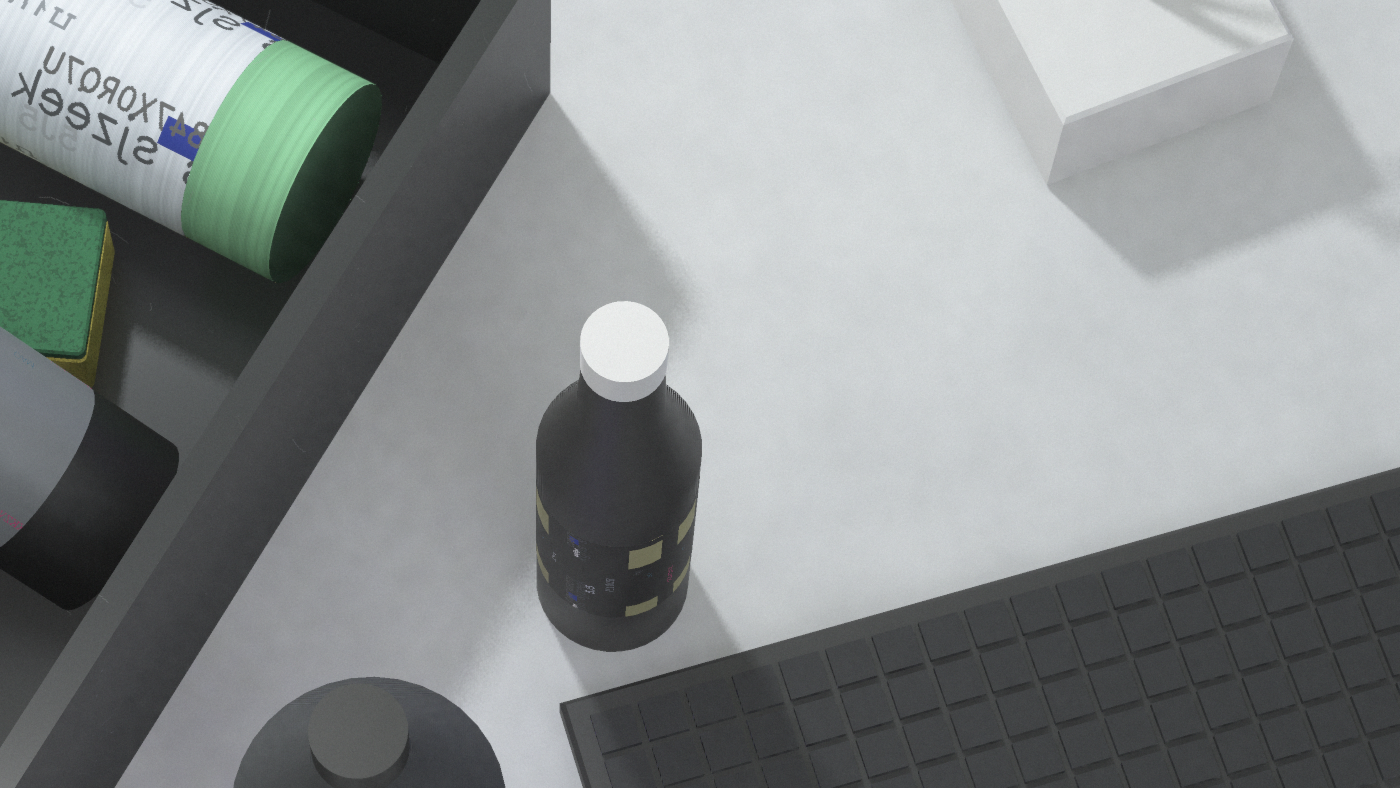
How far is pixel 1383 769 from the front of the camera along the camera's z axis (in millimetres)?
1445

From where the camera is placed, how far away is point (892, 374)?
1.521 m

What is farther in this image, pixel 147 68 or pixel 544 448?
pixel 147 68

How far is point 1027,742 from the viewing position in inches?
56.82

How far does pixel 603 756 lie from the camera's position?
56.59 inches

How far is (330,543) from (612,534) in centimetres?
17.4

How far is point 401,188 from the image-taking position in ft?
4.647

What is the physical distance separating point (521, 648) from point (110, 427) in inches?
7.22

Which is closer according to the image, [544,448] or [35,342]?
[544,448]

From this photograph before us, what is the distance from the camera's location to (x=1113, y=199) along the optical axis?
5.104 ft

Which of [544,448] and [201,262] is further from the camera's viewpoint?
[201,262]

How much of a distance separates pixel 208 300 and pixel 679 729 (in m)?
0.265

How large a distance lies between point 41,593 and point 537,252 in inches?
9.90

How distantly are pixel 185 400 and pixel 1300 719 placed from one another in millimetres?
457

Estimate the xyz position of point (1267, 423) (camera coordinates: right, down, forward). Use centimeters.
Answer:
(22.9, 1.2, 151.9)

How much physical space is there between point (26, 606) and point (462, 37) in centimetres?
27.9

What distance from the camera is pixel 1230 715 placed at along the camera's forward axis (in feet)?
4.760

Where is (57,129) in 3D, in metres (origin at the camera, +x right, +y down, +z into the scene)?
(-0.252, -0.104, 1.474)

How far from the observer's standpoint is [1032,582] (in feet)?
4.831

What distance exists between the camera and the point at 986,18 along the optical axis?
1550 mm

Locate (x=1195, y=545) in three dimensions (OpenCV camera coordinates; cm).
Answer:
(19.5, 6.0, 147.8)
